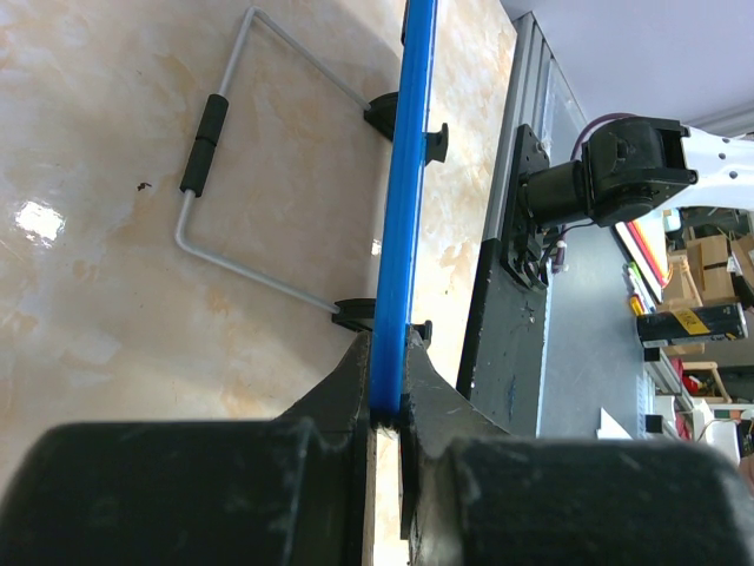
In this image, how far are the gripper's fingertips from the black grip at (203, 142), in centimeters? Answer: About 13.6 centimeters straight-line.
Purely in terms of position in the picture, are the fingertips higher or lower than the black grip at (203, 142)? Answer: In the picture, the fingertips appear lower than the black grip at (203, 142).
